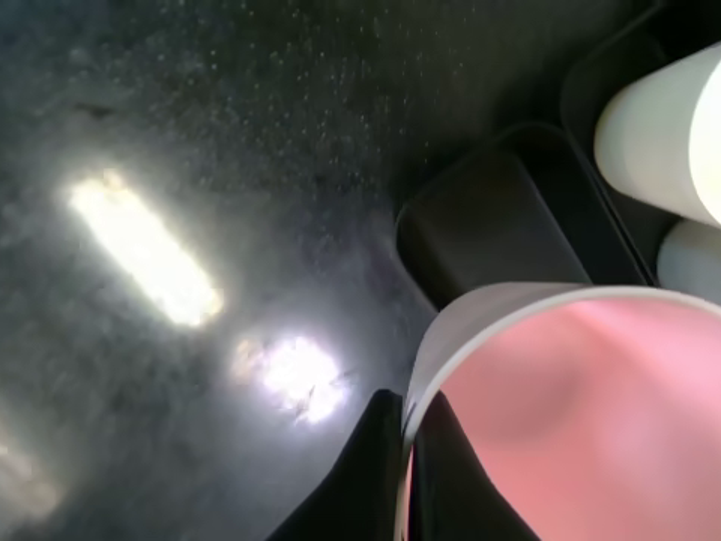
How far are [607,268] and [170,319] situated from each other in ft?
0.735

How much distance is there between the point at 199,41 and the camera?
21.9 centimetres

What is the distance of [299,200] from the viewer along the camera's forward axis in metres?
0.239

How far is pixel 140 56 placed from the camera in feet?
0.714

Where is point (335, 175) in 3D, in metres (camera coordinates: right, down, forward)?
(-0.012, -0.046, 0.238)

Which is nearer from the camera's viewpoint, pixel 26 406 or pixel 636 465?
pixel 636 465

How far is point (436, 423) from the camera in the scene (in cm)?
7.7

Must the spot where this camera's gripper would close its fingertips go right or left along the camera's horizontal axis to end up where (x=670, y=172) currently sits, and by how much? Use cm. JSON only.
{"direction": "right", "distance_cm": 11.5}

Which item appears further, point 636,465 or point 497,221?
point 497,221

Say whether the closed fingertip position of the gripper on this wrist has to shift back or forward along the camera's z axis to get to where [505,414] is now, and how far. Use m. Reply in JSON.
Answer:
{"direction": "forward", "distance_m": 0.058}

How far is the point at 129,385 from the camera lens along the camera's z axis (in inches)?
9.66

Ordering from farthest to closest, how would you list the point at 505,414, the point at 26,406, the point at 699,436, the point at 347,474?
1. the point at 26,406
2. the point at 505,414
3. the point at 699,436
4. the point at 347,474

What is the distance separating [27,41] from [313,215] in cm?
14.0

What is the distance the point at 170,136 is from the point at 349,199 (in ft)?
0.285

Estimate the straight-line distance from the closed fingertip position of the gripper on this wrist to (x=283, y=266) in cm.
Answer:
15.8

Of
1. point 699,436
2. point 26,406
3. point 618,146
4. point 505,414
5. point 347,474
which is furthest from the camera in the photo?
point 26,406

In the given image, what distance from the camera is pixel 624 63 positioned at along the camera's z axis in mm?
242

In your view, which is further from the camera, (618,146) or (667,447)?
(618,146)

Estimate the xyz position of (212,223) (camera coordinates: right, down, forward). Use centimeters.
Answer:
(-7.0, -2.3, 23.6)

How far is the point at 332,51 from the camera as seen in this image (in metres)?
0.227

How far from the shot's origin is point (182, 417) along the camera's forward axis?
25.2 cm

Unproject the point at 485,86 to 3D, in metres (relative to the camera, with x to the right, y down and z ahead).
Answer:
(0.062, -0.091, 0.238)

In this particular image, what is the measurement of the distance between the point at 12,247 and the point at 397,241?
17.8 centimetres

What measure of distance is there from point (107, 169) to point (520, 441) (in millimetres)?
207

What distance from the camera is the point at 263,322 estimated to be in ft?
0.814

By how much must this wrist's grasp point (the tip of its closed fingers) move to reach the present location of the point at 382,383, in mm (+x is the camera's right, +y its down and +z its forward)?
(8, 25, 166)
